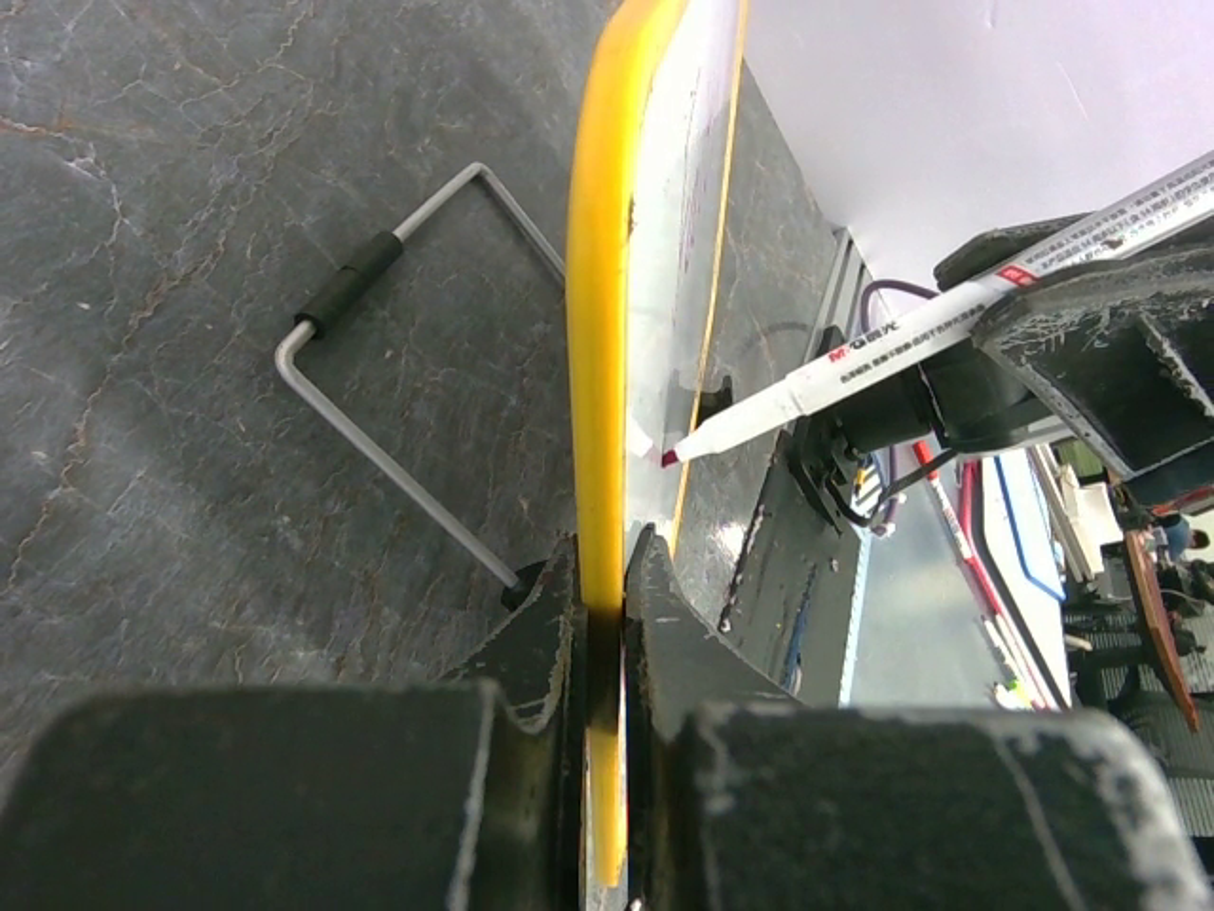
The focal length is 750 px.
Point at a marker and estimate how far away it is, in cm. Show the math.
Position in the image: (1178, 200)
Endpoints: (933, 299), (956, 343)
Size in pixels = √((956 − 933)² + (343 − 299)²) = 50 px
True size ≈ 1.0 cm
Distance from the camera = focal length × true size ÷ size in pixels = 750 × 1.0 ÷ 50 = 15.0 cm
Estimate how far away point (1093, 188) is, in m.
0.669
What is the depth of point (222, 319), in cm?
20.7
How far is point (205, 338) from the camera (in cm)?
20.2
